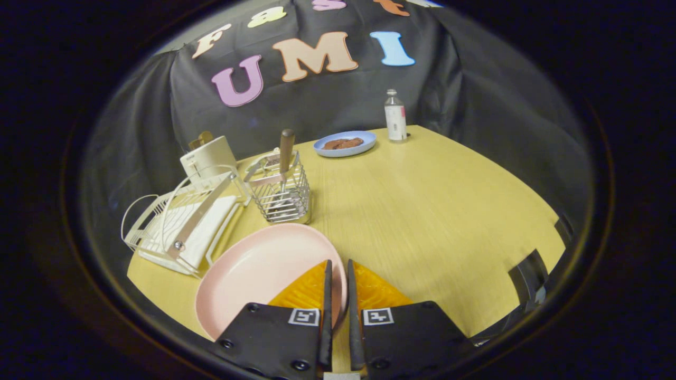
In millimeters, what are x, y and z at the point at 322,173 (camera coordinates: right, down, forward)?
(-46, -63, 400)

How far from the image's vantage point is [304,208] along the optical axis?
0.839ft

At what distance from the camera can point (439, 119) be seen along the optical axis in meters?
0.661

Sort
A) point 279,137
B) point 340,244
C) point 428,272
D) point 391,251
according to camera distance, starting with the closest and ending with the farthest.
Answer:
point 428,272 < point 391,251 < point 340,244 < point 279,137

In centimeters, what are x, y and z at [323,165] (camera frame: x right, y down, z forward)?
(-4.9, -9.2, 44.1)

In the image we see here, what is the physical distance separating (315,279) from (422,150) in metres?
0.455

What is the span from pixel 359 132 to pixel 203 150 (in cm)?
52.7

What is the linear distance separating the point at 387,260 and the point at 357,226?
74 millimetres

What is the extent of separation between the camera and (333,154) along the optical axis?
17.63 inches

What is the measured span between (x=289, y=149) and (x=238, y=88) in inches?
33.26

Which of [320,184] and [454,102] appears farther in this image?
[454,102]

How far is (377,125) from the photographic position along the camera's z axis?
736 mm

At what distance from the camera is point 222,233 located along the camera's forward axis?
0.889 ft

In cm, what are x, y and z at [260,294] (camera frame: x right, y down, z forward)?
(-9.7, 13.2, 15.6)

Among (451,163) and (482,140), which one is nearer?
(451,163)

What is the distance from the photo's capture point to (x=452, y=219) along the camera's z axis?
0.207m

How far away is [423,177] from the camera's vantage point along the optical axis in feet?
1.029

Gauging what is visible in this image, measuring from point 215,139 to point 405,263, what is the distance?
0.695 m

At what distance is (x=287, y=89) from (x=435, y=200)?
802 mm

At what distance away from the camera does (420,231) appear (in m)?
0.203

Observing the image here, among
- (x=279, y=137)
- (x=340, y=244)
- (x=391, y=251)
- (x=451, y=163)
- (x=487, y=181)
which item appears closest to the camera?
(x=391, y=251)

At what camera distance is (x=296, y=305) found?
0.079m

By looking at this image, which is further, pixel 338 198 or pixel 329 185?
pixel 329 185
